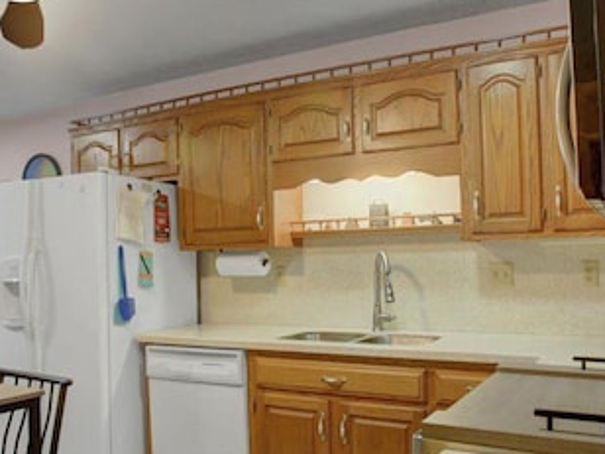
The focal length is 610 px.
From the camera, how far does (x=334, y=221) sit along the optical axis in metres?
3.24

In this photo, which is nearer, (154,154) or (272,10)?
(272,10)

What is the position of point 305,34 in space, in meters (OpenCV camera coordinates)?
(0.01, -1.00, 3.25)

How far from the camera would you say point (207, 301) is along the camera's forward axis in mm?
3772

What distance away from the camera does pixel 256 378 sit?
289cm

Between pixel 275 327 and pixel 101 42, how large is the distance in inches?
70.6

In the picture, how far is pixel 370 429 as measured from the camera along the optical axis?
2.60m

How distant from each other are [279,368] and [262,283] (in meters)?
0.83

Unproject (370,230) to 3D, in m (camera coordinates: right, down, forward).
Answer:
(0.34, 0.03, 3.08)

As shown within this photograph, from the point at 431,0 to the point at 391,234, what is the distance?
113 centimetres

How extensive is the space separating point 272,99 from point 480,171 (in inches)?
45.6

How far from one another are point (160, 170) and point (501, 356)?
223 centimetres

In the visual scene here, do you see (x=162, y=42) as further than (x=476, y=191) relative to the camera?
Yes

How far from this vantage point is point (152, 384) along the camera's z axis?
320 centimetres

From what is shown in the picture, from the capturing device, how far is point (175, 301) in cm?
357

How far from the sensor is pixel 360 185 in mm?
3282

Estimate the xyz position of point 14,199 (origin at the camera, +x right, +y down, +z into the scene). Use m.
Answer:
(-1.61, -0.15, 3.41)

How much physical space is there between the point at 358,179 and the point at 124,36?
1406mm

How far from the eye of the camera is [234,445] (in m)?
2.93

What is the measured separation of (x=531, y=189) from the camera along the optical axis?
2.61 metres

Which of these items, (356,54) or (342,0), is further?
(356,54)
